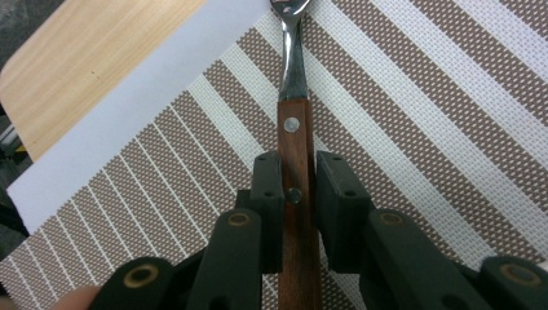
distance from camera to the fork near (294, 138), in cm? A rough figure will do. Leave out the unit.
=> 10
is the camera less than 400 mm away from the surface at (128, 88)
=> yes
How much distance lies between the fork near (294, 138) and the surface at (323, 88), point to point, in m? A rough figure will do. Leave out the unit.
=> 0.04
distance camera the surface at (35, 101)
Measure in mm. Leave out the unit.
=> 199
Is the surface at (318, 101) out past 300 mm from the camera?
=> no
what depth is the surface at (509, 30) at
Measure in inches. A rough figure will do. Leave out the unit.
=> 5
